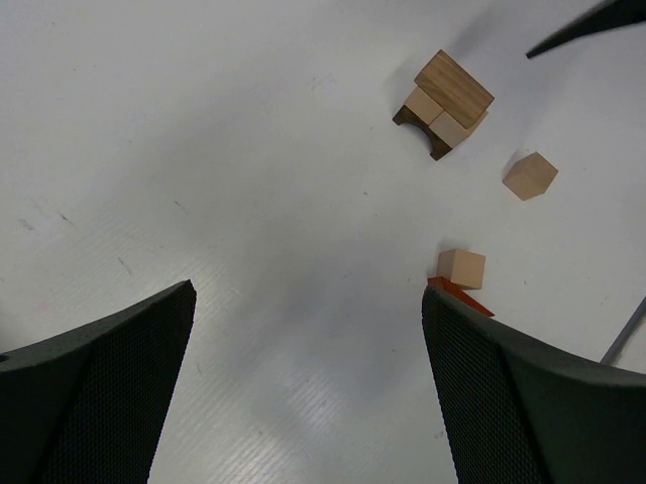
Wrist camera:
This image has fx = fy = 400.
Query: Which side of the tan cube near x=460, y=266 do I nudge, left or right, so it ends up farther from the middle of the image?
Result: left
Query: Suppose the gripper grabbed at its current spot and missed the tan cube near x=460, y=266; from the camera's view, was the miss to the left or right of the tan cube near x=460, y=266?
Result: left
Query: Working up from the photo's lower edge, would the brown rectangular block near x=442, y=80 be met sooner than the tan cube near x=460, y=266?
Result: no
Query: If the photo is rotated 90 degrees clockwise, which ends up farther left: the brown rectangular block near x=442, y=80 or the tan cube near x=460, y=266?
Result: the tan cube
